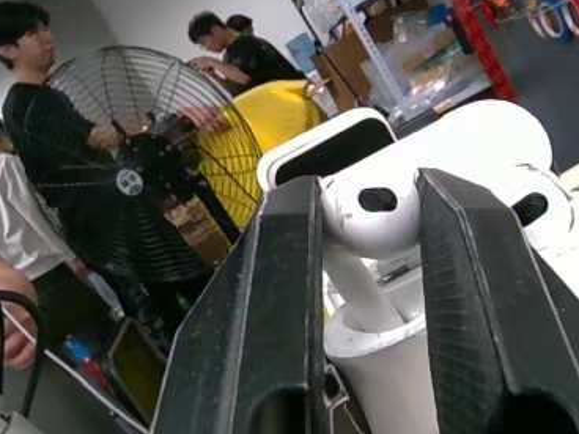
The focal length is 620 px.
- Estimate depth: pixel (431, 224). No need to be exact.
- 92mm.
- What's the straight distance from pixel (417, 180) over to pixel (531, 321)? No need to be exact.
- 41mm.
- Now determine: pixel (435, 370) or pixel (531, 321), which is farther from the camera?
- Pixel (435, 370).
- Pixel (378, 308) is further than pixel (417, 180) by how much? No need to be exact.
- 24mm.
- quick check: pixel (515, 227) or pixel (265, 172) closer to cam?
- Pixel (515, 227).
